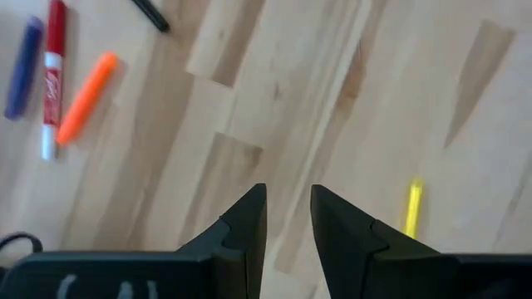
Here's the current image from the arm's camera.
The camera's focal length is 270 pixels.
- how far forward along the gripper's axis is the yellow marker @ (413, 208) relative to the finger tips
I need it in metres. Answer in JSON.
- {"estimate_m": 0.109}
- In this image, how far are the gripper's fingertips from the orange marker @ (87, 96)? I need it in metres. Answer in JSON.
- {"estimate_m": 0.214}
- In the tool frame, what's the up/down move from the current aim to the yellow marker @ (413, 208)? I need it in metres. Answer in JSON. Use signs: + is down.
- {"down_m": 0.072}
- Can you tell me the distance from the gripper's fingers to the red-and-white marker @ (54, 76)? I need it in metres. Answer in JSON.
- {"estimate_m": 0.238}
- how much to nudge the hand left or right for the yellow marker @ (413, 208)
I need it in metres. Answer in JSON. Use signs: + is right.
- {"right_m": 0.118}
